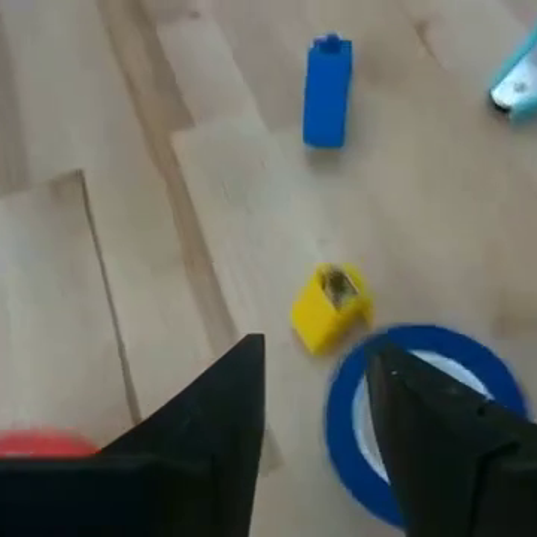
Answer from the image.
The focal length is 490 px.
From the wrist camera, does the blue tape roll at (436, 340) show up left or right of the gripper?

right

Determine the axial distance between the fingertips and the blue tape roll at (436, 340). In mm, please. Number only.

38

